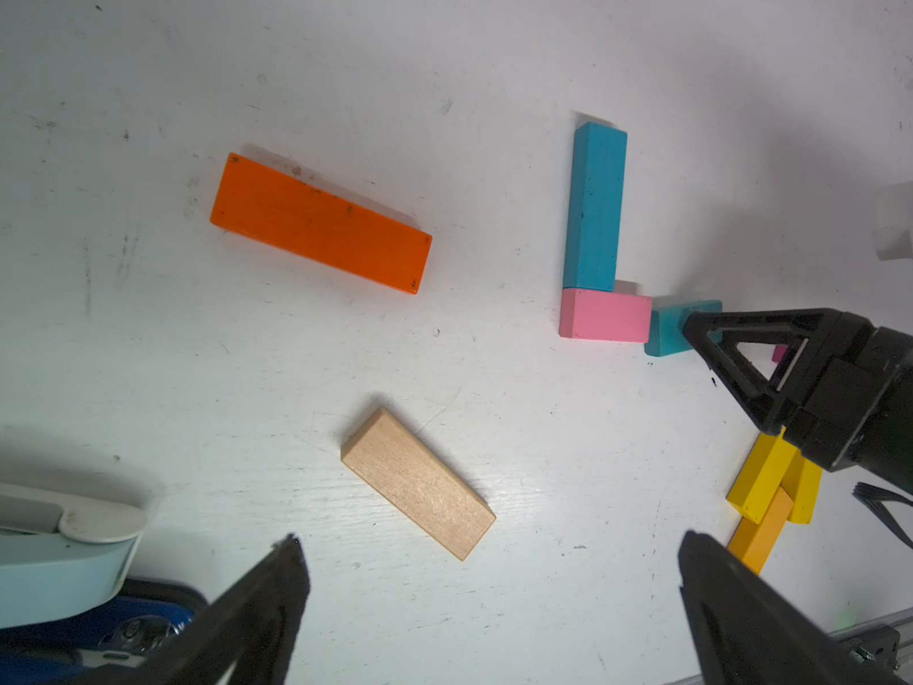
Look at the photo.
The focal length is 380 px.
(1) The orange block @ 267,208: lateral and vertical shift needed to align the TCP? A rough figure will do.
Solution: 10 centimetres to the left, then 6 centimetres up
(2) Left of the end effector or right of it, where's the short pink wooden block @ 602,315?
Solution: right
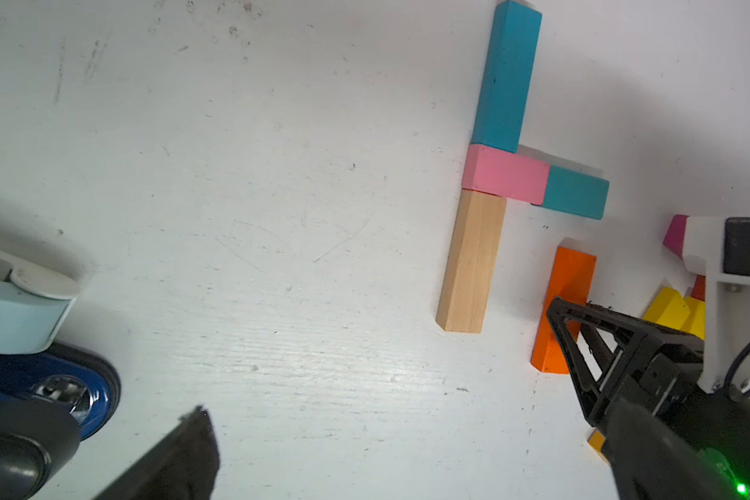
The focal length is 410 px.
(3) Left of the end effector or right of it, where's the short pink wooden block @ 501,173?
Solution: right
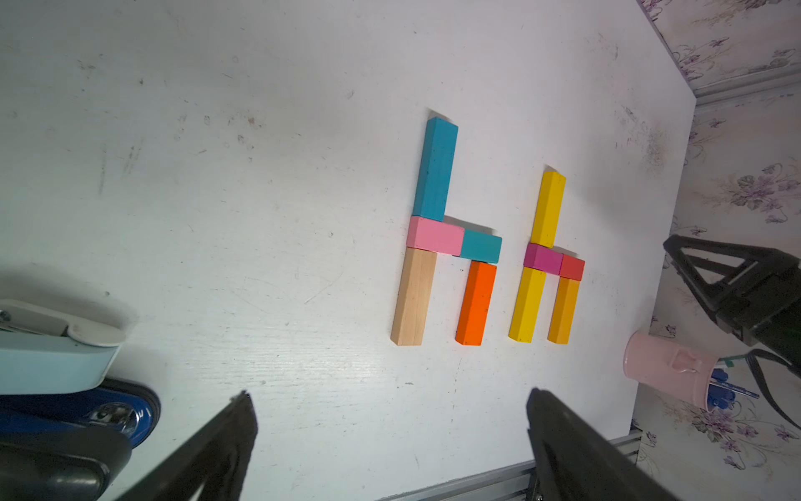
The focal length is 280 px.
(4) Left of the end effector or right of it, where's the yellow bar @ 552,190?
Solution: right
